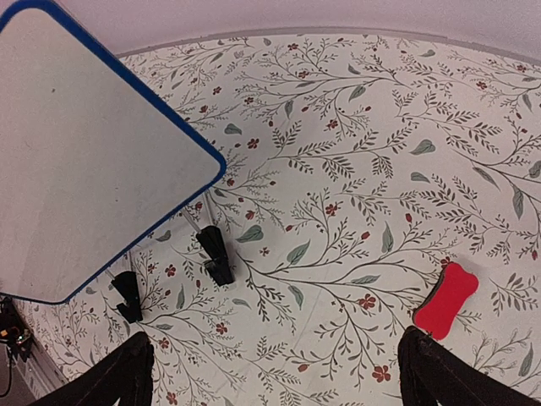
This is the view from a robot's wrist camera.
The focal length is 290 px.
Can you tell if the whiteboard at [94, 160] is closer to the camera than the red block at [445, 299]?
Yep
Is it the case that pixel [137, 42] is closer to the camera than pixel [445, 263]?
Nope
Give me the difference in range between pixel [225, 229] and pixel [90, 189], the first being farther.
16.0 centimeters
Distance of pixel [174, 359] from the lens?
30.6 centimeters
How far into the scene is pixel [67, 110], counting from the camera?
13.4 centimeters
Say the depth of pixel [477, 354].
20.3 centimeters
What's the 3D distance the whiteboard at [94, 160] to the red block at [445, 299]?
30.7 centimeters
